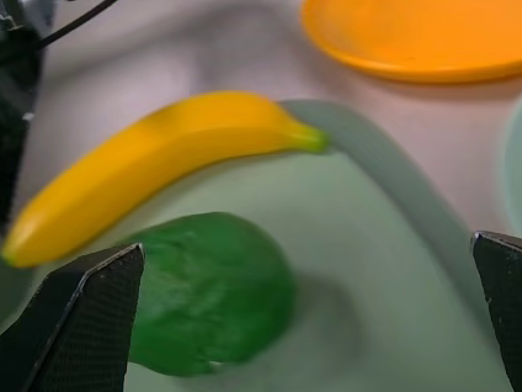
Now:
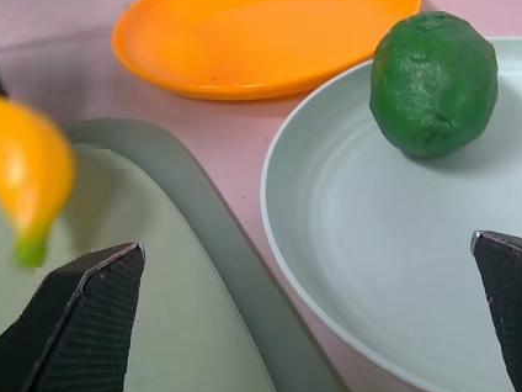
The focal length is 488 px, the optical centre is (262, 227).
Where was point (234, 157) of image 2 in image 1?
[438, 144]
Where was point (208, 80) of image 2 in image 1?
[404, 60]
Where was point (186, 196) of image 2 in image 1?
[390, 184]
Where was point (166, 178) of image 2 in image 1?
[368, 163]
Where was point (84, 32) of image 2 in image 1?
[266, 8]
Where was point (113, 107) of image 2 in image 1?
[304, 87]
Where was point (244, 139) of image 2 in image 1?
[448, 126]
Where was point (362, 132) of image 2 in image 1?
out of view
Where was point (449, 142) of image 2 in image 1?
out of view
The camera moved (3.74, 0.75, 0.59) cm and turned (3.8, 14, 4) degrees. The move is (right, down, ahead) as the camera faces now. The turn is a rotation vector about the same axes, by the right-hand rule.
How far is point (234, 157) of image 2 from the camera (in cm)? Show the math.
Match in image 1: (438, 144)
Lens distortion: small
With the camera's turn undone = (438, 144) rotated by (-3.8, -14, -4) degrees = (306, 173)
Shift in x = 306 - 234 = 72 px
Pixels from centre = 306 - 262 = 44 px
Depth = (focal length * move right - pixels from centre * move ahead) / shift = (488 * 3.74 - 44 * 0.59) / 72 = (1825.12 - 25.96) / 72 = 1799.16 / 72 = 25.0 cm
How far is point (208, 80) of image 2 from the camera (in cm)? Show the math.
Match in image 1: (404, 60)
Lens distortion: small
With the camera's turn undone = (404, 60) rotated by (-3.8, -14, -4) degrees = (269, 96)
Shift in x = 269 - 208 = 61 px
Pixels from centre = 269 - 262 = 7 px
Depth = (focal length * move right - pixels from centre * move ahead) / shift = (488 * 3.74 - 7 * 0.59) / 61 = (1825.12 - 4.13) / 61 = 1820.99 / 61 = 29.9 cm
